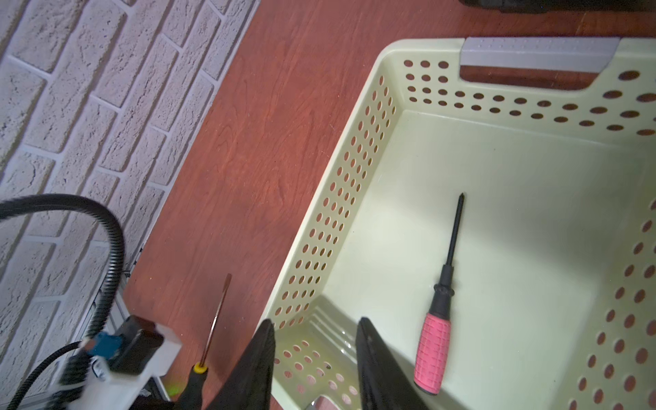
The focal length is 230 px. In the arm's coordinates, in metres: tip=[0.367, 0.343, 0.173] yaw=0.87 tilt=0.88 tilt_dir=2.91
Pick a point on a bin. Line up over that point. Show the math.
Bin: pixel (345, 185)
Spot straight below the gripper: (395, 302)
Offset right in the image: about -0.030 m
Offset up in the image: about 0.104 m
Image right, in the arm's axes = (cos(yaw), sin(yaw)) = (cos(0.87), sin(0.87)) = (0.645, 0.764)
Image up, in the arm's axes = (-sin(yaw), cos(yaw)) = (-0.764, 0.645)
Move = offset right * image right + offset up * image up = -0.030 * (0.645, 0.764) + 0.104 * (-0.764, 0.645) = (-0.099, 0.044) m
Target = tip + move = (0.367, 0.343) + (-0.099, 0.044) = (0.268, 0.387) m
Length of the move = sqrt((-0.099)^2 + 0.044^2) = 0.108 m
Lined up before the move (within 0.02 m)? 0.108 >= 0.02, so no
